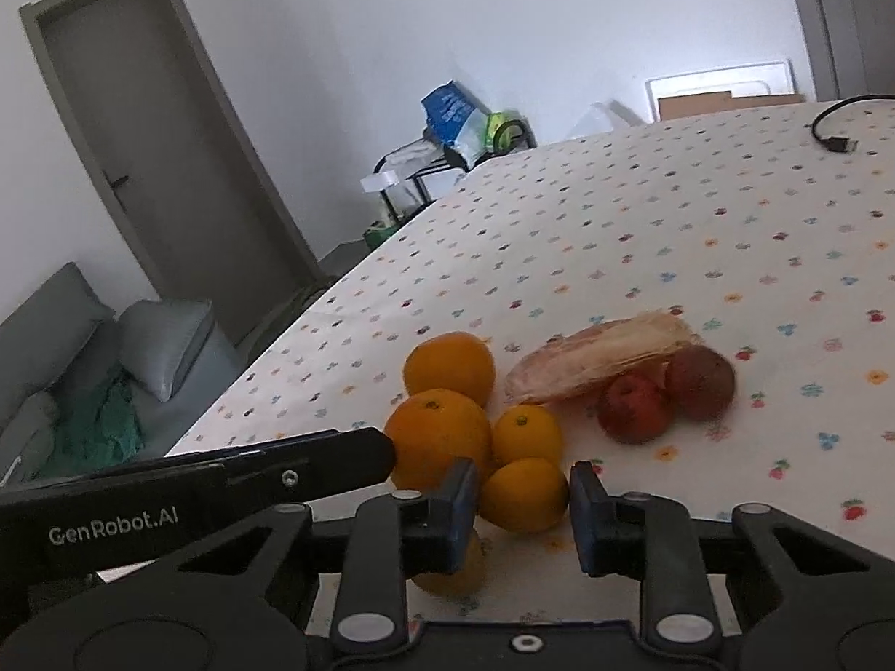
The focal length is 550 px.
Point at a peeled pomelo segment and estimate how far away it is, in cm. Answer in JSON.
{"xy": [566, 368], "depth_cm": 19.1}
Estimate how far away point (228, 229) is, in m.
2.29
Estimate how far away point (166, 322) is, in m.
1.39
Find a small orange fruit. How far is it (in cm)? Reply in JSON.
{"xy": [457, 362], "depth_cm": 21.3}
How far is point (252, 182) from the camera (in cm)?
234.4
